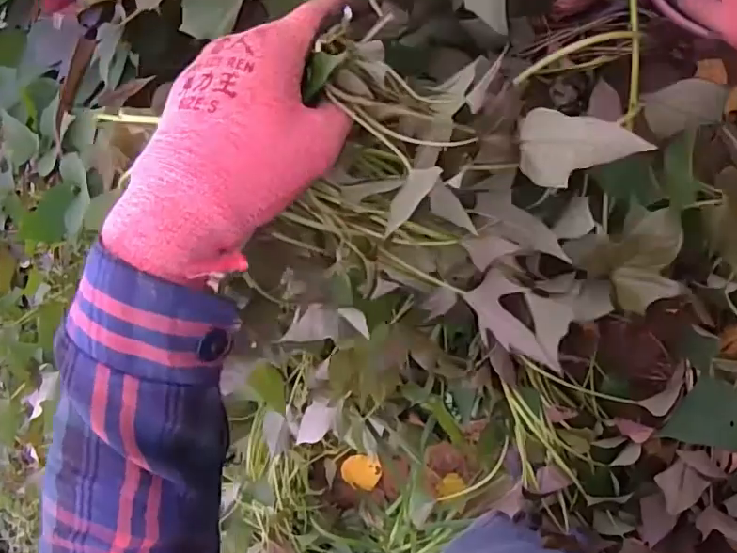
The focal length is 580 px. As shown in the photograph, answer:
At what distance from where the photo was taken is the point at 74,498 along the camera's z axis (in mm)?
225

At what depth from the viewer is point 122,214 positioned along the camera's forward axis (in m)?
0.230

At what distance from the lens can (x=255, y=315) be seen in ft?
1.378

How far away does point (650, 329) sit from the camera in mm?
457

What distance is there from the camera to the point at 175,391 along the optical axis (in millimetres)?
235

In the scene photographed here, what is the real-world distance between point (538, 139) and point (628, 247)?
3.02 inches

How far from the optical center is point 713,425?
399mm

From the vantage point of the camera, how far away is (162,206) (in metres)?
0.221

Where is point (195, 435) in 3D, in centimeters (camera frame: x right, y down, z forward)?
(-7.9, 6.6, 24.6)

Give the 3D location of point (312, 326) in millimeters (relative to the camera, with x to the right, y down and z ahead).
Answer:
(-47, 41, 495)

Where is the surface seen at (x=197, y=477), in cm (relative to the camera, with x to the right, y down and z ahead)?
(-8.4, 8.9, 25.5)

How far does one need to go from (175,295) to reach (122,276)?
0.024m

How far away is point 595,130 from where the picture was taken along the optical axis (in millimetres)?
291

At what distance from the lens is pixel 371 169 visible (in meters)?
0.299
